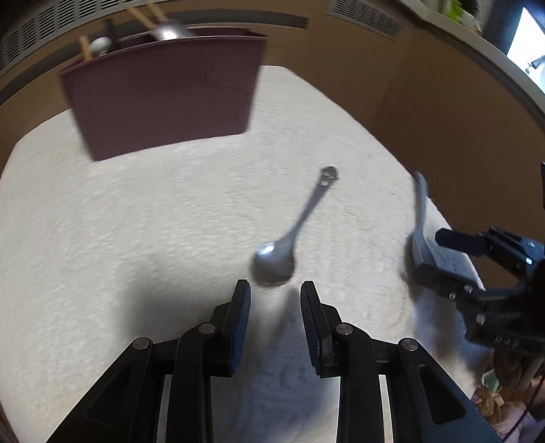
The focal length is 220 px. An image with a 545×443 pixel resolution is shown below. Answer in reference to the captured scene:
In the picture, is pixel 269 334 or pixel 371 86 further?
pixel 371 86

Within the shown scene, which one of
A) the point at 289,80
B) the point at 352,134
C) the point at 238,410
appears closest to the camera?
the point at 238,410

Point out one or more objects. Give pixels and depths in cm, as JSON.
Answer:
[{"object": "metal spoon", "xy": [273, 263], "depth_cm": 15.5}, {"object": "maroon utensil holder", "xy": [165, 99], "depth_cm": 15.8}]

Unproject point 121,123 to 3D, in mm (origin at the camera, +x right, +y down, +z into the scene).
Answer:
(-140, -91, 155)

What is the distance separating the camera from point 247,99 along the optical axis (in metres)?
0.194

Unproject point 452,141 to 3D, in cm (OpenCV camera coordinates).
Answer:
(54.4, -24.7, 47.5)

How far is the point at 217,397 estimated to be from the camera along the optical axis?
0.333 feet

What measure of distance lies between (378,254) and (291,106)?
241mm

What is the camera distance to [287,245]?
0.169 metres

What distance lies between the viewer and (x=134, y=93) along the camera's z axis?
138 mm

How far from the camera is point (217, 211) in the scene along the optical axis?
176 millimetres

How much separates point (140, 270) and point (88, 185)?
0.390 feet

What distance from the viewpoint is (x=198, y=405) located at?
39 millimetres

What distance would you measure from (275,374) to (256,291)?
0.059 meters

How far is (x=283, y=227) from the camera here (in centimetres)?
17.9

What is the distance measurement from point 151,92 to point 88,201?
0.116 meters

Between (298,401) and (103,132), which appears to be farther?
(103,132)

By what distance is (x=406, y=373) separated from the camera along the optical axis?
48 mm
